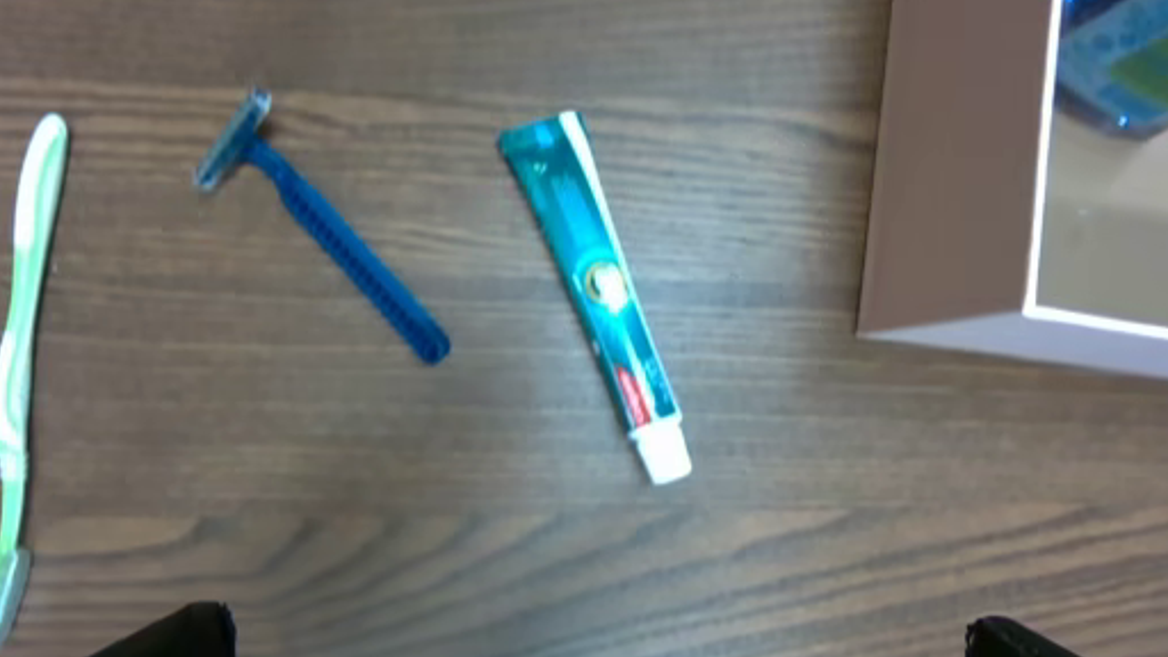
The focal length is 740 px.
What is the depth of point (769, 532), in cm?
29.6
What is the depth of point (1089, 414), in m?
0.312
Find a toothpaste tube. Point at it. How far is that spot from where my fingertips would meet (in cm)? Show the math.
Where the fingertips would meet: at (595, 640), depth ≈ 9.5 cm
Toothpaste tube: at (546, 147), depth ≈ 28.0 cm
Ahead = object depth − fingertip depth = 28.0 − 9.5 = 18.5 cm
Right of the fingertips ≈ -2.0 cm
Down from the fingertips ≈ -12.1 cm
Distance = √(ahead² + right² + down²) = √(18.5² + (-2.0)² + (-12.1)²) = 22.2 cm
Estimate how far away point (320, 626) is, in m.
0.276
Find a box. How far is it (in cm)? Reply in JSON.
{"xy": [1089, 249], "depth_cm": 31.2}
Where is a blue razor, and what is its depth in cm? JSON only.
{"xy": [238, 149], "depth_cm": 26.7}
